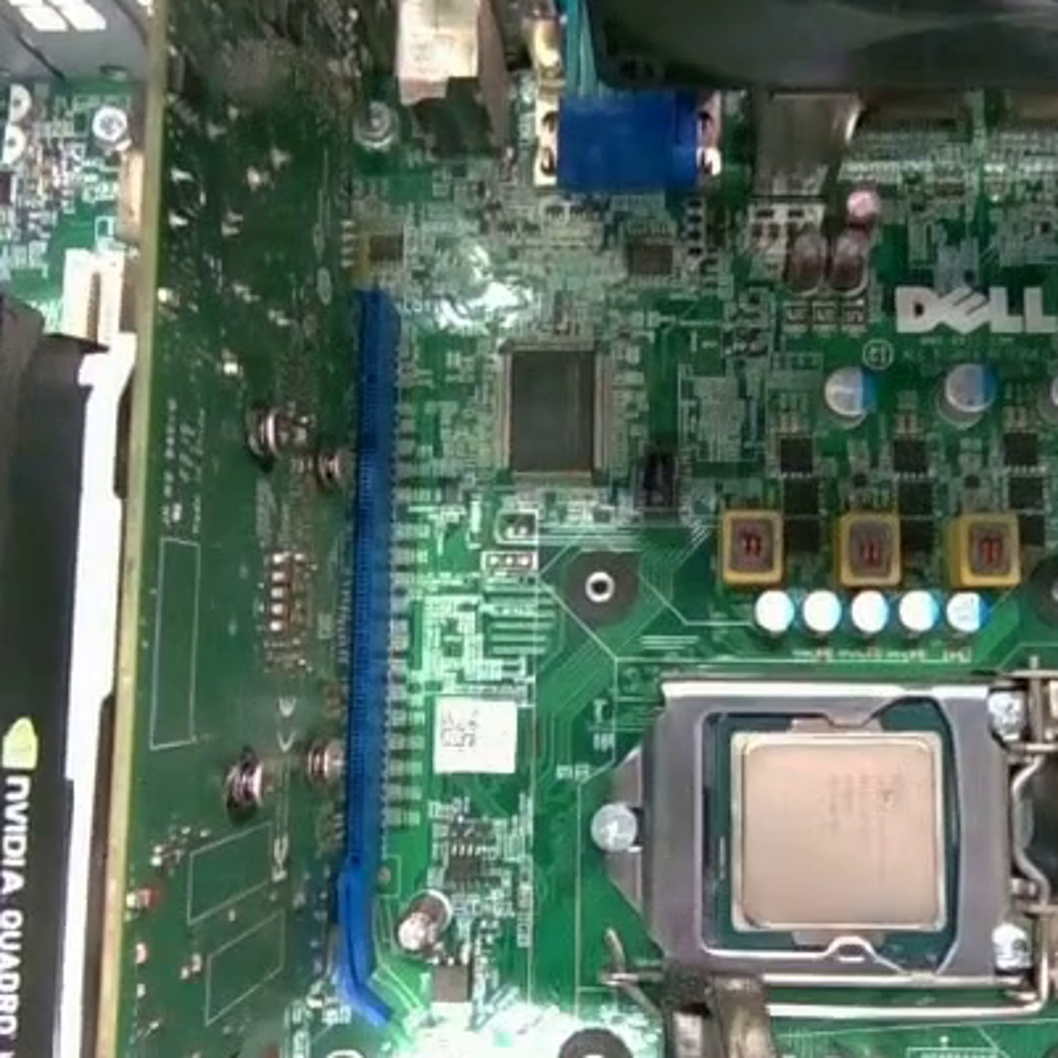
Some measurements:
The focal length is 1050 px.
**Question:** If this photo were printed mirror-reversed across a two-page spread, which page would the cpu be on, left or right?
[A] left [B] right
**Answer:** [A]

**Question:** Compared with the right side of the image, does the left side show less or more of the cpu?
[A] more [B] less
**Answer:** [B]

